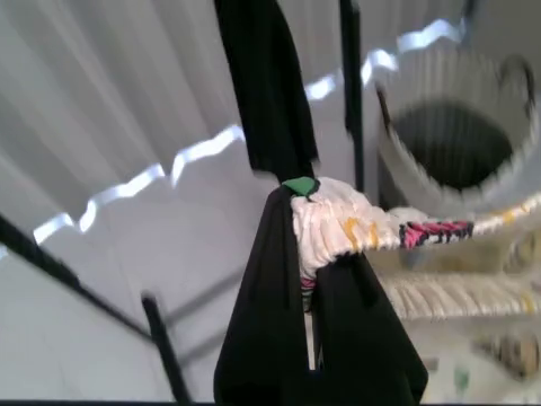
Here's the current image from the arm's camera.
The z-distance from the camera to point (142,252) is 1347mm.
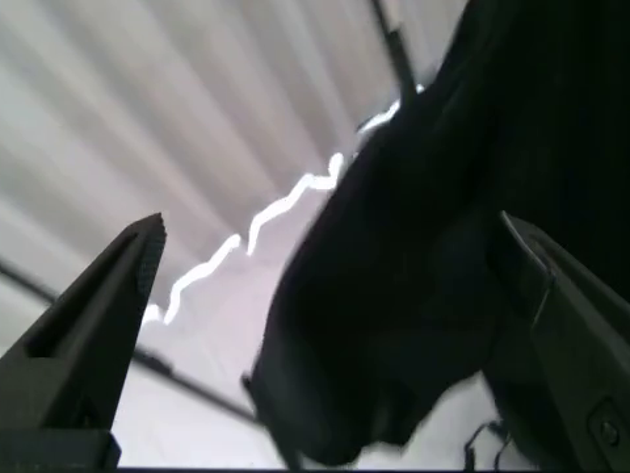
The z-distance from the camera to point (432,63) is 1755mm.
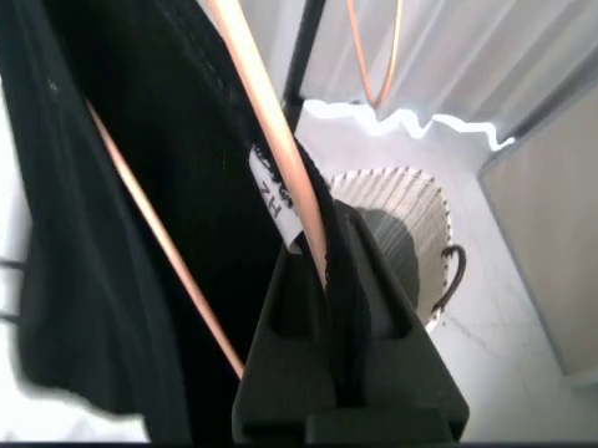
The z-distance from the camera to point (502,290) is 1369mm.
